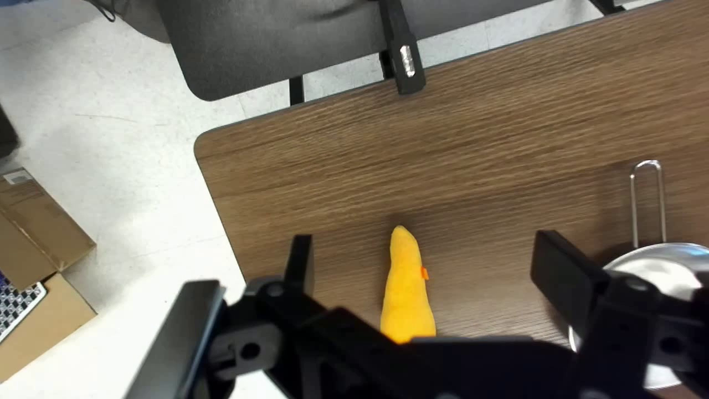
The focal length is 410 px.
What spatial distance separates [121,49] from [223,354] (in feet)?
3.64

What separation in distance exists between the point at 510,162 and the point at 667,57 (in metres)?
0.13

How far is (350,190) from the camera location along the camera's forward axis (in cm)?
34.0

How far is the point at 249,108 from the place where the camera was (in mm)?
1014

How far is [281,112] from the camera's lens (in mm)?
321

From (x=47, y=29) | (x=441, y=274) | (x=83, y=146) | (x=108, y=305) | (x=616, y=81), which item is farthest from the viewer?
(x=108, y=305)

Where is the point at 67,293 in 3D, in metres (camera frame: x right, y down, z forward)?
(-0.724, 0.232, 1.023)

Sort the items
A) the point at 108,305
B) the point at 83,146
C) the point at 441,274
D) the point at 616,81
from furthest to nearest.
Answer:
the point at 108,305 > the point at 83,146 > the point at 441,274 > the point at 616,81

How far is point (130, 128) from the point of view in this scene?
1.05 m

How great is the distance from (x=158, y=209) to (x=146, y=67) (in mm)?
377

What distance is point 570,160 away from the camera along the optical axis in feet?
1.05

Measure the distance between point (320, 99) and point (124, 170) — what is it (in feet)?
3.23

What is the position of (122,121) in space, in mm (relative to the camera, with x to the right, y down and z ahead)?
(-603, -206, 1049)

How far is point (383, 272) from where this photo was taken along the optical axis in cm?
36.5

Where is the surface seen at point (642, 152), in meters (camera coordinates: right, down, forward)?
(0.223, -0.038, 0.316)

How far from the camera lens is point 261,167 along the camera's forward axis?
13.24 inches

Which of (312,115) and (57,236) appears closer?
(312,115)

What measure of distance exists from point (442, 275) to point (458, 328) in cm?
5.9

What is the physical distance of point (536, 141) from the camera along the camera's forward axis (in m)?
0.32

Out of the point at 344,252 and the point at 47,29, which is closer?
the point at 344,252

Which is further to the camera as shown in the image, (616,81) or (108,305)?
(108,305)

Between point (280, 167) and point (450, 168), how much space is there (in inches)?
5.45

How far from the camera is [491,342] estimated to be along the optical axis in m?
0.10
